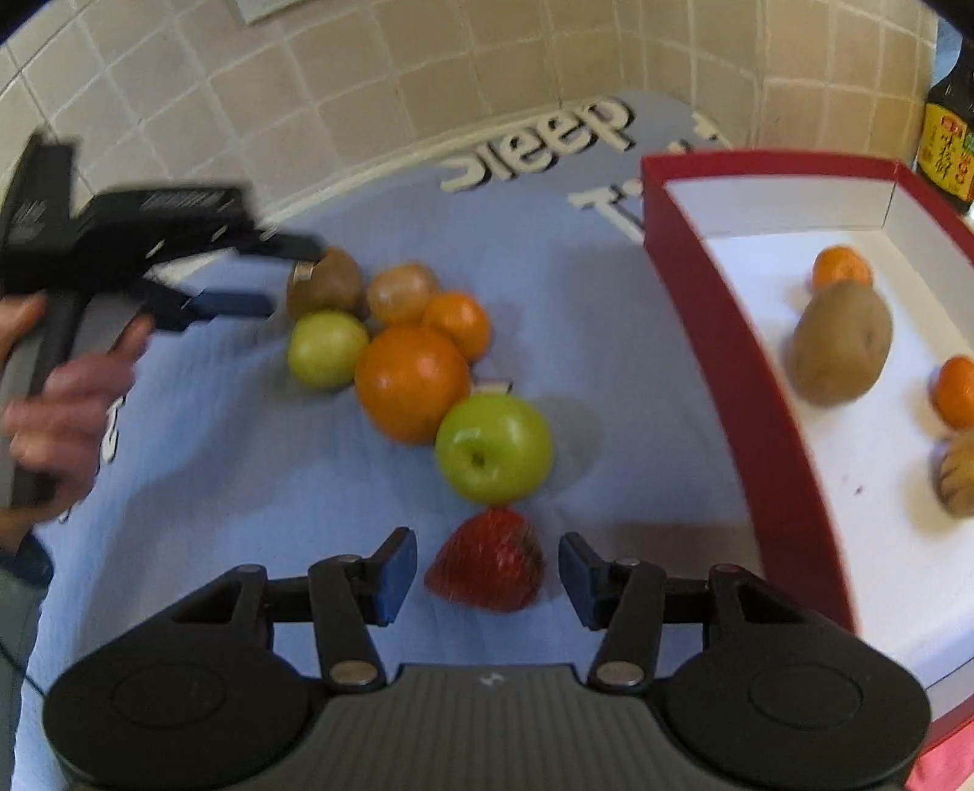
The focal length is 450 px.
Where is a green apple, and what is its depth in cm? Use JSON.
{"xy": [495, 449], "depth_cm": 17.4}
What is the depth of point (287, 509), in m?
0.217
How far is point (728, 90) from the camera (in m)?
0.233
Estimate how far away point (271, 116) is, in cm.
28.5
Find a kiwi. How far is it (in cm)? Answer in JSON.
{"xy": [837, 353], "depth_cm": 16.6}
